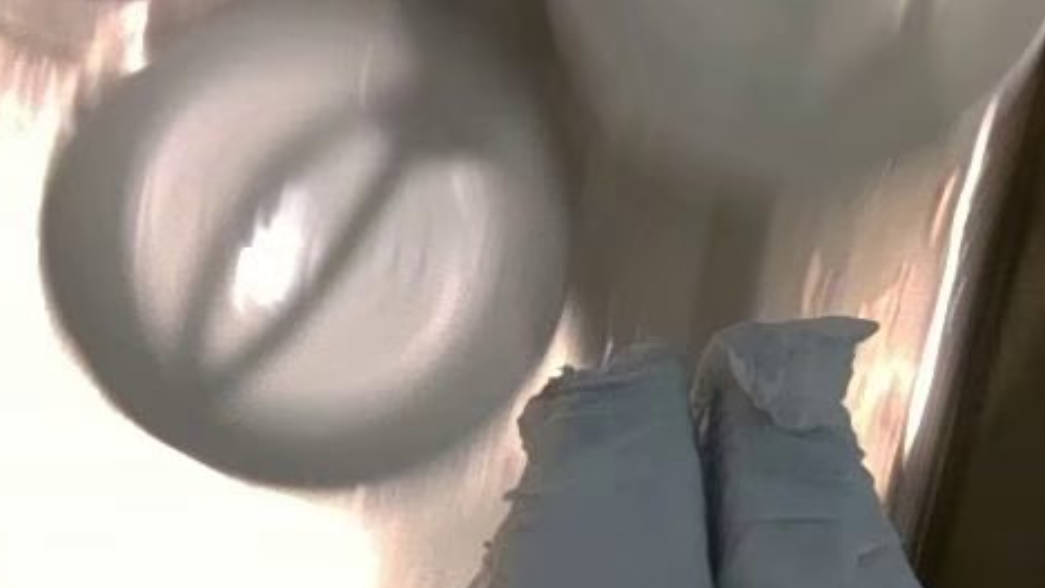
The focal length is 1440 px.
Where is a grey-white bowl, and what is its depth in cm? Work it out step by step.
Location: (310, 232)
Endpoints: (170, 43), (459, 439)
Apparent size = sqrt((459 - 170)**2 + (439 - 43)**2) = 490 px
Actual size ~ 12.3 cm
Distance = focal length * actual size / apparent size = 1440 * 12.3 / 490 = 36.1 cm
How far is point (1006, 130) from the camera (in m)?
0.374
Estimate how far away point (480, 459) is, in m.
0.386
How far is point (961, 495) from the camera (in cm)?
38.8
